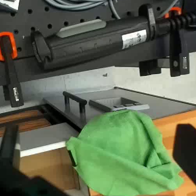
30 inches: is pixel (142, 84) farther than that from the camera? Yes or no?
=> Yes
Pixel (74, 77) — depth?
=> 46.2 inches
whether pixel (144, 140) is farther from the viewer than pixel (4, 29)
Yes or no?
=> Yes
Which one's nearer, pixel (146, 57) or pixel (52, 160)?
=> Pixel (146, 57)
What depth does the camera see pixel (155, 191) at?
=> 25.5 inches
